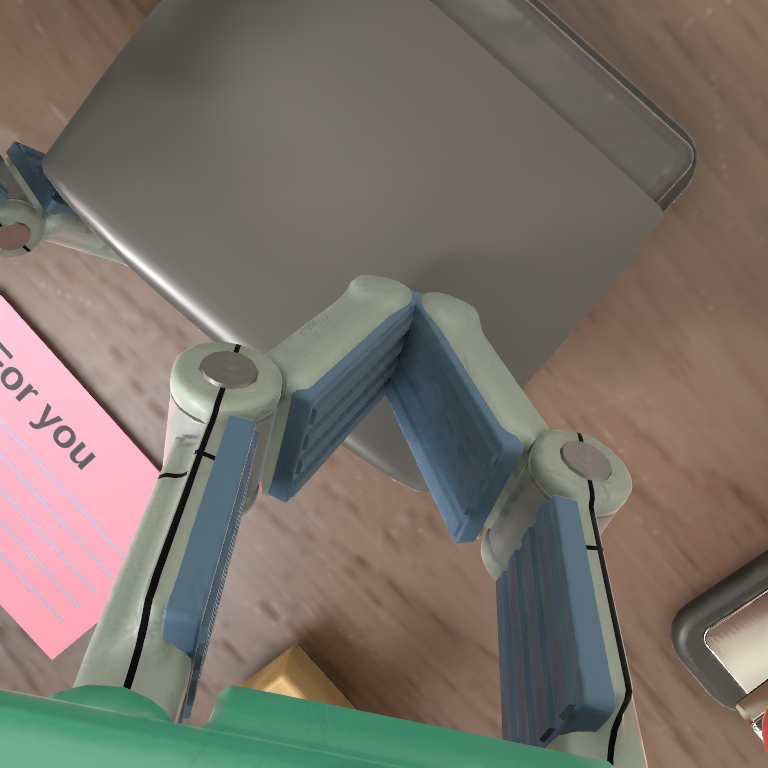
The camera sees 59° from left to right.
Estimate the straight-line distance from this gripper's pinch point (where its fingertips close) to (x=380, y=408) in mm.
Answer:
17

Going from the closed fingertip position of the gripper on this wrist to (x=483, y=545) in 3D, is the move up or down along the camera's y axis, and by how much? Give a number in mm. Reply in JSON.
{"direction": "down", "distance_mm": 31}

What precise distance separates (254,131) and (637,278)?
0.364 ft

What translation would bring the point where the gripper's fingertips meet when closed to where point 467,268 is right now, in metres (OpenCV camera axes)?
(0.014, -0.019, 0.011)

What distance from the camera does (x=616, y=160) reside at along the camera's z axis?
0.481ft

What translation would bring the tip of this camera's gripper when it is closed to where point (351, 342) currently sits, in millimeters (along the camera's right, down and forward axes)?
(-8, -2, -21)

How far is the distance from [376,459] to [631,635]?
0.116 metres

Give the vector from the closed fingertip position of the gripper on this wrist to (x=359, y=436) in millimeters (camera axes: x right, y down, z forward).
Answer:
(-8, 16, 15)

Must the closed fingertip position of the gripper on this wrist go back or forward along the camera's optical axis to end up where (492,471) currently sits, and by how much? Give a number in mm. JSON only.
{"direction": "back", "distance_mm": 28}

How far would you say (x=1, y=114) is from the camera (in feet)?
0.651

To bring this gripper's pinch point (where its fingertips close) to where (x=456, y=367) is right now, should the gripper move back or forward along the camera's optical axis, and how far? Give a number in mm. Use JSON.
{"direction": "back", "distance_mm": 17}

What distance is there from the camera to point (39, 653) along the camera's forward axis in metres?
0.231

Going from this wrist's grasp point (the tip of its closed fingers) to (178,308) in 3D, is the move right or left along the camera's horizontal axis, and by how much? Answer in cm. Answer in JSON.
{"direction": "left", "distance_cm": 4.6}

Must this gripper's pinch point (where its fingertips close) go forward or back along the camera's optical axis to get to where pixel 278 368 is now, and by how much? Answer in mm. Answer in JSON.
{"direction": "back", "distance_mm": 30}

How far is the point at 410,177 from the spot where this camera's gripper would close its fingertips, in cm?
3.9

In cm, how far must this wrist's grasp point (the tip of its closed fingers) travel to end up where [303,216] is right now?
3.7

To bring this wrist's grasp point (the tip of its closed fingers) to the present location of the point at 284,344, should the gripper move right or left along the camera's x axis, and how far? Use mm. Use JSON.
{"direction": "left", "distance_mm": 18}

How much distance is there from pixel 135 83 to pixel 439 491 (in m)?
0.101

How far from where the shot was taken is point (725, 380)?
18.9 centimetres

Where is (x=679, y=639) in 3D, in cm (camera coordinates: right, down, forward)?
(8.6, 7.4, 19.7)
